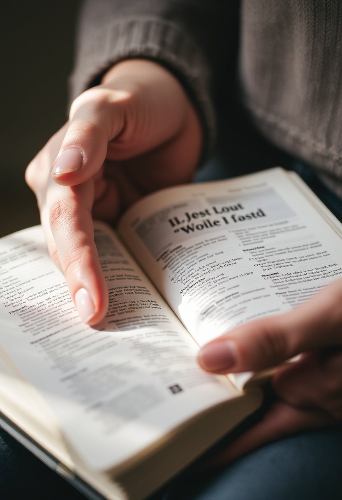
- Tell me how far into the scene the knit cuff at (150, 48) sits, measured from the camera. Roughly is fine. Don't use digits.
- two hundred eighty-four millimetres
- Is distance camera to the spot at (113, 360) smaller than 90 millimetres?
- no
- Which one is closer to the lens, the spot at (315, 16) or the spot at (292, 387), in this image?
- the spot at (292, 387)
- the depth at the spot at (54, 420)? Roughly is fine. Don't use digits.
- one hundred sixty-eight millimetres
